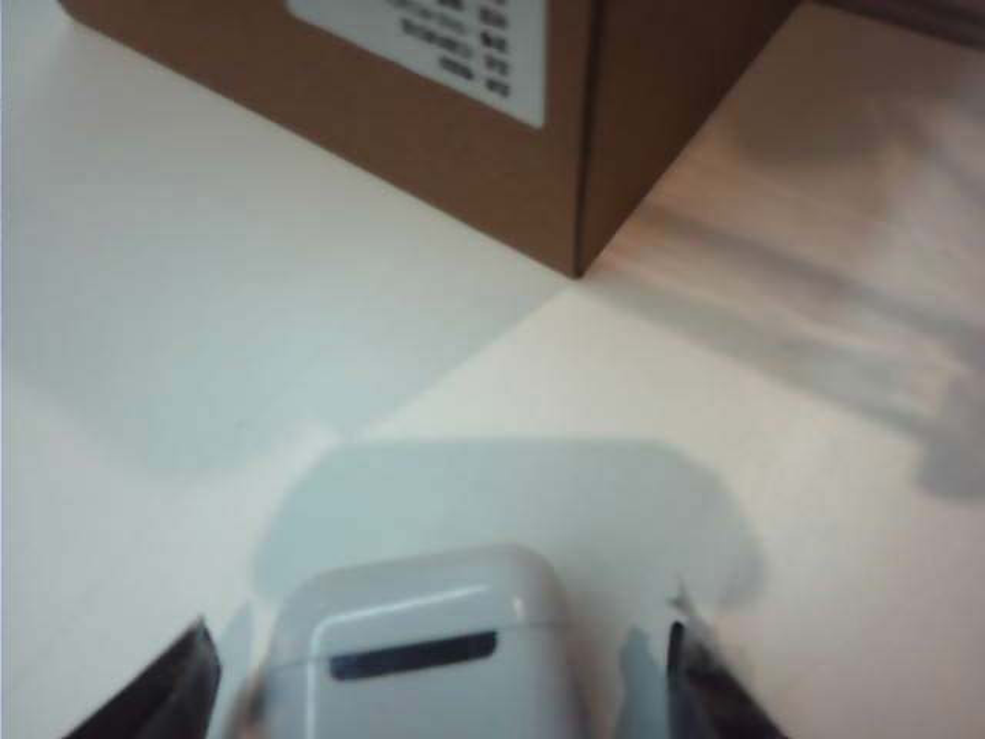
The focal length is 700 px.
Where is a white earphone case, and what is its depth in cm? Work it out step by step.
Position in the image: (424, 647)
Endpoints: (273, 642), (564, 642)
Size in the image = 564 - 273 = 291 px
Real size ≈ 4.8 cm
Distance = focal length × real size / size in the image = 700 × 4.8 / 291 = 11.5 cm
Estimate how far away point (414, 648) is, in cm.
11.4
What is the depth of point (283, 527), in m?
0.126
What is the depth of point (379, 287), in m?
0.151
